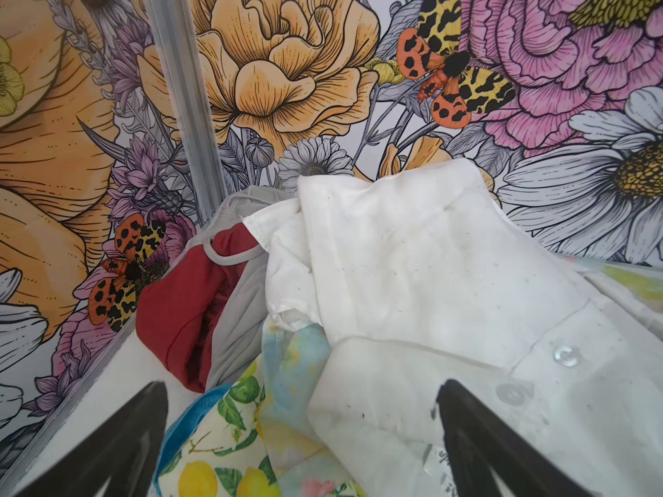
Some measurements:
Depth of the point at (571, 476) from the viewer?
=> about 17.2 cm
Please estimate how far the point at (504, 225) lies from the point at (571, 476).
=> about 14.8 cm
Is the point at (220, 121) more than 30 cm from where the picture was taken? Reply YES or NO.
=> YES
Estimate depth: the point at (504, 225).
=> about 23.5 cm
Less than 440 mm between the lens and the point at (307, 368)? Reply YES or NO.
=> YES
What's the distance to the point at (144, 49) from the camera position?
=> about 32.0 cm
